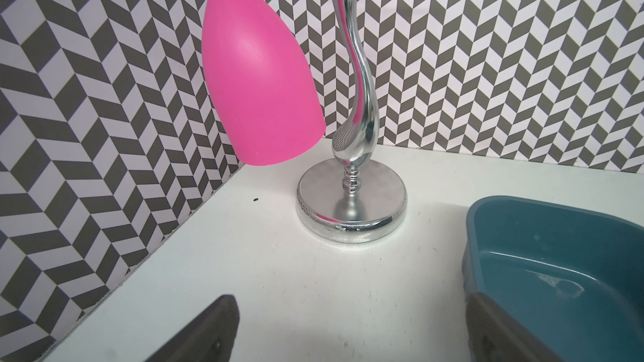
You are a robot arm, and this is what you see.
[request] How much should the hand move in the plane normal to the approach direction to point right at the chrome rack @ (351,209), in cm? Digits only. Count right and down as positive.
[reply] (1.7, 8.5)
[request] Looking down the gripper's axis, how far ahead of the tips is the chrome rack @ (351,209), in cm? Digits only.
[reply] 16.4
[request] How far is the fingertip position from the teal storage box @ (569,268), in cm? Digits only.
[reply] 27.5
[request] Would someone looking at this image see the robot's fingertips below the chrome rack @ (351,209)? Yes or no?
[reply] Yes.
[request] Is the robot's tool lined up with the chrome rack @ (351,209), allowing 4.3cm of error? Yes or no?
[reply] No.
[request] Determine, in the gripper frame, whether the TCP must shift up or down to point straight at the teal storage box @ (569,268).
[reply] down
